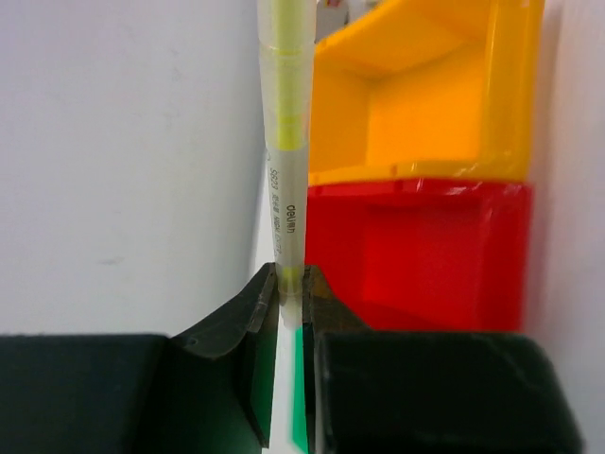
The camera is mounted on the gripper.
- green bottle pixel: No green bottle in view.
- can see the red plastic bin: Yes.
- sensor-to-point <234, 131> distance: 23 inches.
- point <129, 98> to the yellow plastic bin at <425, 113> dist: 16 inches.
